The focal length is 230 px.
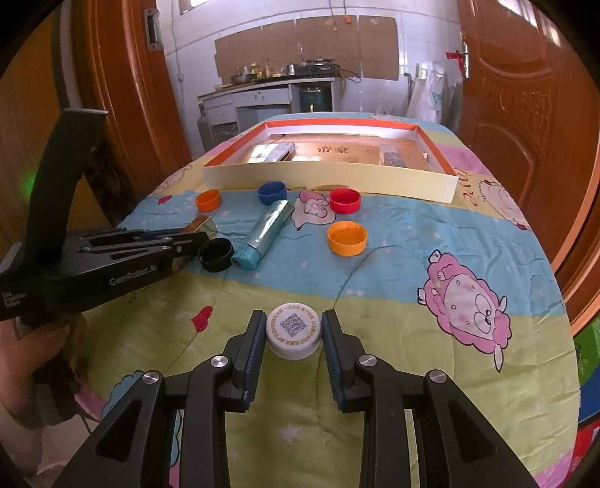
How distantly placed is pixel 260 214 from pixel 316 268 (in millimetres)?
92

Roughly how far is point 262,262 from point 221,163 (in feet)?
0.658

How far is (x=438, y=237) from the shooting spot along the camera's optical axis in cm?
17.2

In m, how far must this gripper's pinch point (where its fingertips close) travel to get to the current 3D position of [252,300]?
0.038

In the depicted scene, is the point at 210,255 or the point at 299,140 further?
the point at 299,140

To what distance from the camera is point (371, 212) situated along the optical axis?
0.670ft

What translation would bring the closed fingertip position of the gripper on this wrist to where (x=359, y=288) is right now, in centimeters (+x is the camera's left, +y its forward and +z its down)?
(-4.1, 1.9, -1.6)

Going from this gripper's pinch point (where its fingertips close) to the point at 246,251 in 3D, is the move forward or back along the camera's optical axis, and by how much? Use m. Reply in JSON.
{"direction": "forward", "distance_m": 0.042}

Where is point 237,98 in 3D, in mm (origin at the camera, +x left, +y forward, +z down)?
(475, 1541, -1299)

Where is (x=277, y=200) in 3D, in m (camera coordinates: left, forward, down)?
(0.018, 0.231, -0.057)

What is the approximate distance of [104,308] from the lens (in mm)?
156

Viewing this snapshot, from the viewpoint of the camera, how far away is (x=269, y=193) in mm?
242

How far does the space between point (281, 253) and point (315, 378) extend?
3.85 inches

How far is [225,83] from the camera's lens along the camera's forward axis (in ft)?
6.135

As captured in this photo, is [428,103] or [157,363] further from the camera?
[428,103]

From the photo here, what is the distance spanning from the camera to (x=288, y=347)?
0.354 ft

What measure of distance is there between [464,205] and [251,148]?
334 millimetres

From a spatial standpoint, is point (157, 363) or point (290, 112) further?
point (290, 112)

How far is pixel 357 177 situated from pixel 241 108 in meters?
1.956

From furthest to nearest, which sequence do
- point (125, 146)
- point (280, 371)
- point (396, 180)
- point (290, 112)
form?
point (290, 112), point (125, 146), point (396, 180), point (280, 371)

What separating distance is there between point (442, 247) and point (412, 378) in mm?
134

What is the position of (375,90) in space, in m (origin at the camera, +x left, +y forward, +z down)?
(-0.704, 1.560, -1.465)

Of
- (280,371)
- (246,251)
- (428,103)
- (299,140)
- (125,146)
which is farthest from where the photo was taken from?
(428,103)

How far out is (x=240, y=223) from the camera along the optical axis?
21.6 centimetres

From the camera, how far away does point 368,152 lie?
0.300 metres

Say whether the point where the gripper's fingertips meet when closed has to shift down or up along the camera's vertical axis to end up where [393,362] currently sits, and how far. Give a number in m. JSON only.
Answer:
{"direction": "down", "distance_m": 0.022}

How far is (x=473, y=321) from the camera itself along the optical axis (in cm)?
11.6
